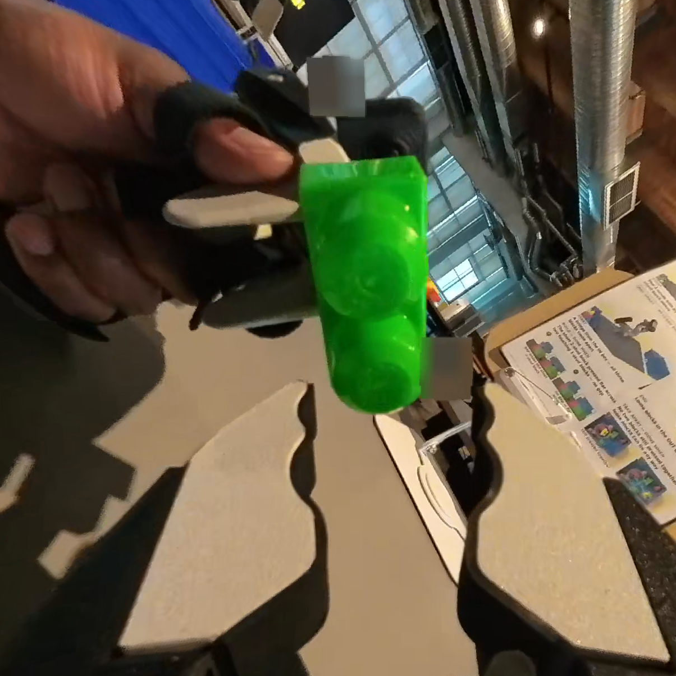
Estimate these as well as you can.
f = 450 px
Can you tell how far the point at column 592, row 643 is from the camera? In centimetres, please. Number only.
5
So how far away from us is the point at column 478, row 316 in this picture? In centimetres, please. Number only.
437
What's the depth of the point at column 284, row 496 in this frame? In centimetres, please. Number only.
8
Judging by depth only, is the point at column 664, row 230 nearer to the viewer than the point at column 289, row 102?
no
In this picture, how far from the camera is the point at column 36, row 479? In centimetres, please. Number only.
17
